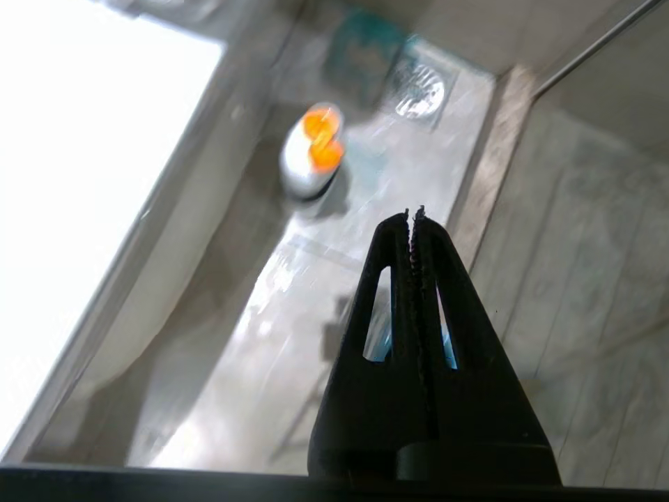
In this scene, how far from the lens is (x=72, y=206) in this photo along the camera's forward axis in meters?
0.237

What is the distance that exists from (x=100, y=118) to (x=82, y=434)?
0.531 meters

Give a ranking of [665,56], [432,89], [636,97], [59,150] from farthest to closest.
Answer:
1. [432,89]
2. [636,97]
3. [665,56]
4. [59,150]

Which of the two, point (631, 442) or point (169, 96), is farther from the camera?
point (631, 442)

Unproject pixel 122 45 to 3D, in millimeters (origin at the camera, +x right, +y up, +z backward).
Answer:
(-110, 107, -240)

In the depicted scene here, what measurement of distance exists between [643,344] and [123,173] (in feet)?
2.514

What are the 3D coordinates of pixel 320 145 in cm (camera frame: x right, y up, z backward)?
(-1.2, 9.3, -39.8)

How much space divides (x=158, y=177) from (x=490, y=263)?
0.526m

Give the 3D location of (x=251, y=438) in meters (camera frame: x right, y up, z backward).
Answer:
(-0.114, -0.259, -0.628)

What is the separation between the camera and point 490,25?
2.005 ft

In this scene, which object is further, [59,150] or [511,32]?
[511,32]

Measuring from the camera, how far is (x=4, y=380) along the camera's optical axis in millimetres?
231

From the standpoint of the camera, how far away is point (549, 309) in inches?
26.17

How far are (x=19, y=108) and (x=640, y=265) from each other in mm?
798

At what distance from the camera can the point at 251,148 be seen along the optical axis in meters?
0.663

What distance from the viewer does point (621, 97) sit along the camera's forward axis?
598mm

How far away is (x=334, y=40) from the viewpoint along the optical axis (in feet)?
2.271

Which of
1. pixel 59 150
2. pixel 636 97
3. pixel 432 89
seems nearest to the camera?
pixel 59 150

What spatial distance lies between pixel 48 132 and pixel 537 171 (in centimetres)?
64.5

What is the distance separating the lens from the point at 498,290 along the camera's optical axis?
658mm

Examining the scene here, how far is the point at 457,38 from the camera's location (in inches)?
26.21

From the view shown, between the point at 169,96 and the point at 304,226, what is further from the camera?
the point at 304,226

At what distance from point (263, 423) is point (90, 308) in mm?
447
